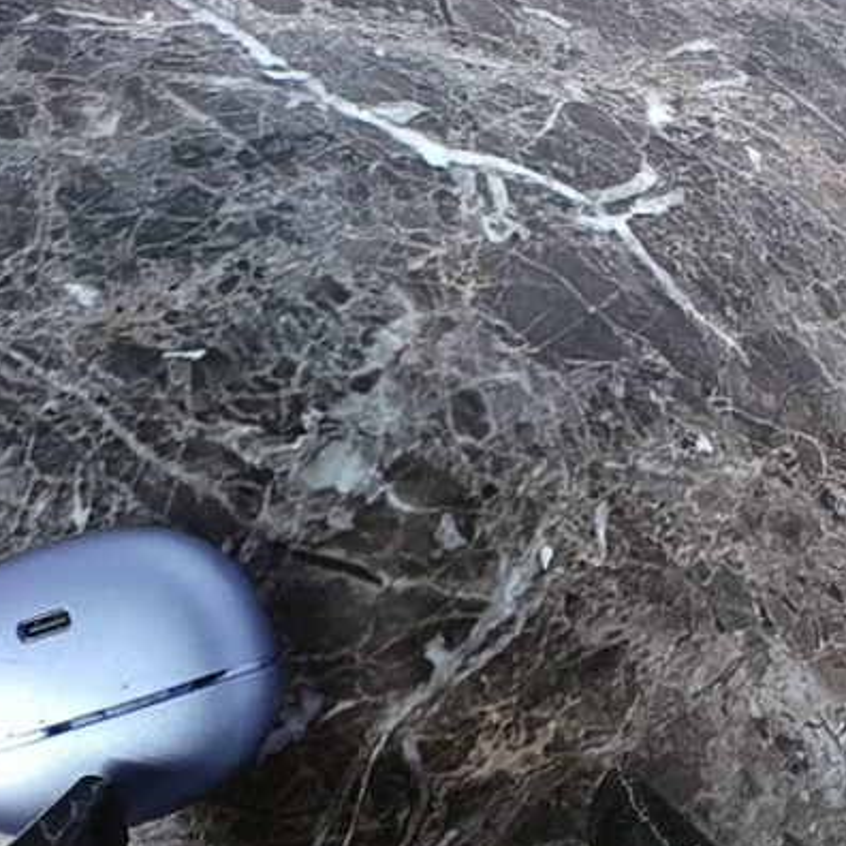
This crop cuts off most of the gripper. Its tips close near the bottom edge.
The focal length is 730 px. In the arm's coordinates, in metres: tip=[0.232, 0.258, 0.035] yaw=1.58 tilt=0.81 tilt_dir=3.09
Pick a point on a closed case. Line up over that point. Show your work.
Closed case: pixel (95, 671)
Where the gripper would land: (349, 798)
Gap right in the image ≈ -0.038 m
Gap up in the image ≈ 0.020 m
Image right, in the arm's axes = (cos(yaw), sin(yaw)) = (cos(1.58), sin(1.58)) = (-0.009, 1.000)
Image up, in the arm's axes = (-sin(yaw), cos(yaw)) = (-1.000, -0.009)
Move = gap right × image right + gap up × image up = -0.038 × (-0.009, 1.000) + 0.020 × (-1.000, -0.009) = (-0.020, -0.038) m
Goal = tip + move = (0.232, 0.258) + (-0.020, -0.038) = (0.212, 0.220) m
Distance to move = √((-0.020)² + (-0.038)²) = 0.043 m
Already lined up (within 0.02 m)? 0.043 ≥ 0.02, so no
